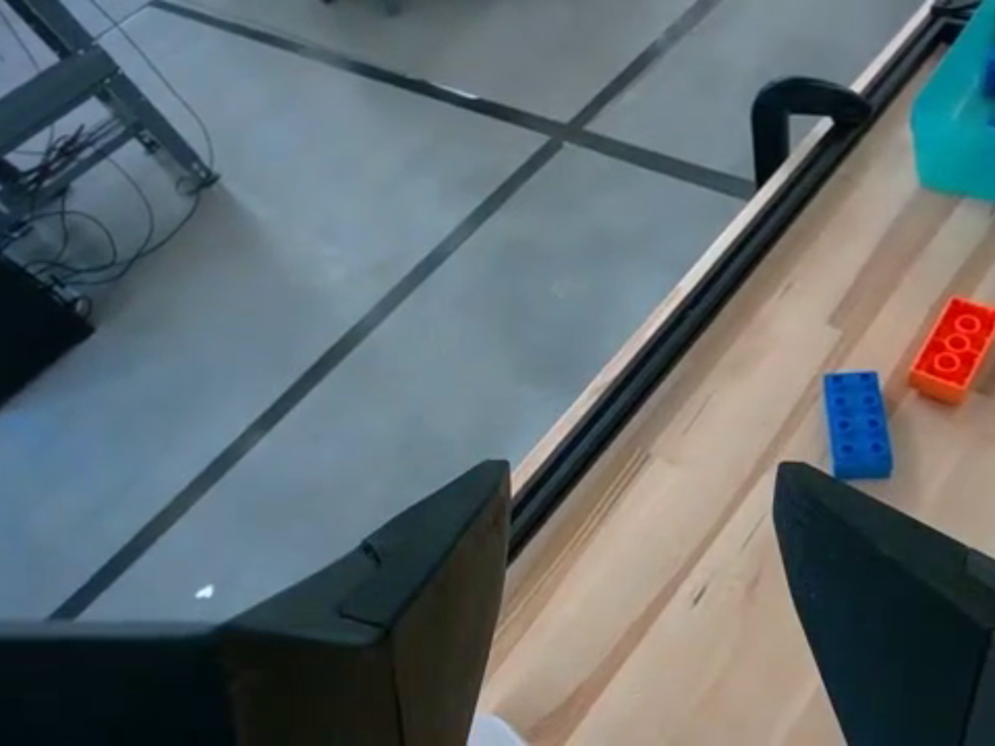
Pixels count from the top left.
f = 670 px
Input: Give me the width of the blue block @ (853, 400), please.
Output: 3.2 centimetres
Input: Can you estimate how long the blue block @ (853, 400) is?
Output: 6.4 centimetres
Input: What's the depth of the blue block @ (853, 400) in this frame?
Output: 39.7 centimetres
